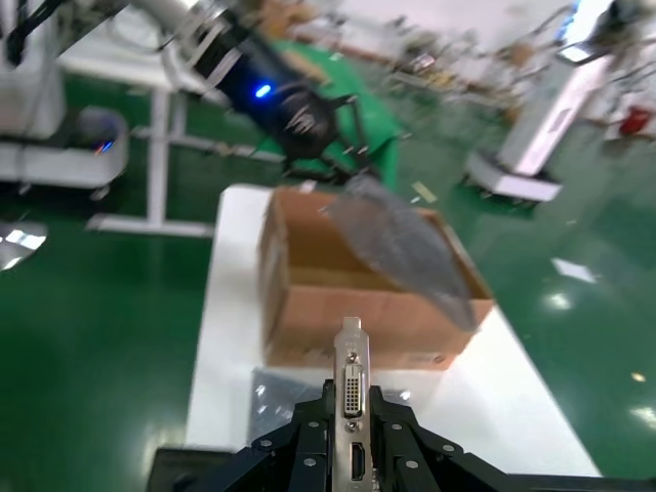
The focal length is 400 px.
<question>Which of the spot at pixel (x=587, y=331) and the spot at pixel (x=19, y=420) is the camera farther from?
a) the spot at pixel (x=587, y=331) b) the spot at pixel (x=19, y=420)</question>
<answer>a</answer>
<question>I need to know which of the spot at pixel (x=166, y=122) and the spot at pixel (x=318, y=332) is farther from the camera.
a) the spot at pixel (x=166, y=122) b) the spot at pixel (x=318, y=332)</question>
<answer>a</answer>
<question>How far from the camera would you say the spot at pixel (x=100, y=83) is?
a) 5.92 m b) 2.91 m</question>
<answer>b</answer>
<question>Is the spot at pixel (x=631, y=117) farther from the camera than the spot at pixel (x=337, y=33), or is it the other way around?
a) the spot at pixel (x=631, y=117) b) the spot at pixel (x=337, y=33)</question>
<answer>a</answer>
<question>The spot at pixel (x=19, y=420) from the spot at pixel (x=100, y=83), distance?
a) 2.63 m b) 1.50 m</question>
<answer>a</answer>
